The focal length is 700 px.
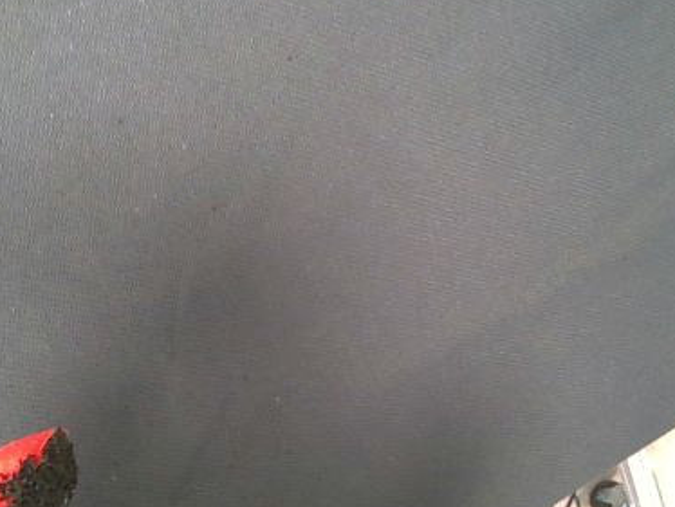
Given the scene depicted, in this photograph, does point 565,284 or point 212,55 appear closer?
point 212,55

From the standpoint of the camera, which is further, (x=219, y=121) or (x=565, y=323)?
(x=565, y=323)

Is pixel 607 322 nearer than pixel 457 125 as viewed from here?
No

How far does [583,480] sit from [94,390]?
140 millimetres

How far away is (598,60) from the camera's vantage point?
19.0 cm

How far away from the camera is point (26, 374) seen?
5.73 inches

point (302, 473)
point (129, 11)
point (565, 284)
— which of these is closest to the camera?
point (129, 11)

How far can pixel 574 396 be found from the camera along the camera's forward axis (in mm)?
197

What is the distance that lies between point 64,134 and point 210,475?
0.083 metres

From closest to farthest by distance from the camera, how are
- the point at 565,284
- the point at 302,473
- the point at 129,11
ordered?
the point at 129,11 < the point at 302,473 < the point at 565,284

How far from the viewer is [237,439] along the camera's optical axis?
0.163 metres

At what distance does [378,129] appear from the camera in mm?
170

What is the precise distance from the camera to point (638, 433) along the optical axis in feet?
0.680

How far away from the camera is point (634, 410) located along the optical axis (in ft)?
0.676

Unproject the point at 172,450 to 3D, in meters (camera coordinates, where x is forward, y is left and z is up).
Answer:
(0.158, 0.038, -0.045)

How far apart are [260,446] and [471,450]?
0.059 m

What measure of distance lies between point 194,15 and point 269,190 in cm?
4.0

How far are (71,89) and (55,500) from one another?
88 millimetres

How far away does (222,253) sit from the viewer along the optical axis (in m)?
0.159

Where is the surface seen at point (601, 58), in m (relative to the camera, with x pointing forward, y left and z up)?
(0.191, -0.070, 0.052)

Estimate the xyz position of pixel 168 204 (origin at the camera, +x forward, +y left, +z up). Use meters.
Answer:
(0.153, 0.037, 0.010)

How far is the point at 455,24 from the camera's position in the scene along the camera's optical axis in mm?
174

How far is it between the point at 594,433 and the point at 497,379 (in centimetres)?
3.9
